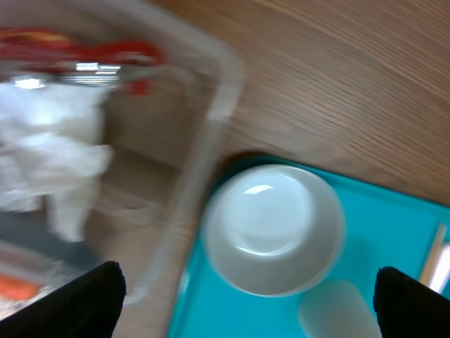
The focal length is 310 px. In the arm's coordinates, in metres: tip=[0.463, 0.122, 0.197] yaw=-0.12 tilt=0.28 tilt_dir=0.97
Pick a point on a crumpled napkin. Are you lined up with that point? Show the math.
Crumpled napkin: pixel (38, 149)
Where the gripper would land: (222, 161)
Error right in the picture ≈ -0.151 m
Error up in the picture ≈ 0.017 m
Picture right, in the arm's axes = (cos(yaw), sin(yaw)) = (cos(-0.12), sin(-0.12)) = (0.993, -0.120)
Picture up, in the arm's axes = (-sin(yaw), cos(yaw)) = (0.120, 0.993)
Move = error right × picture right + error up × picture up = -0.151 × (0.993, -0.120) + 0.017 × (0.120, 0.993) = (-0.148, 0.035) m
Target = tip + move = (0.463, 0.122) + (-0.148, 0.035) = (0.315, 0.157) m
Length of the move = √((-0.148)² + 0.035²) = 0.152 m
Lined up (within 0.02 m)? 0.152 ≥ 0.02, so no
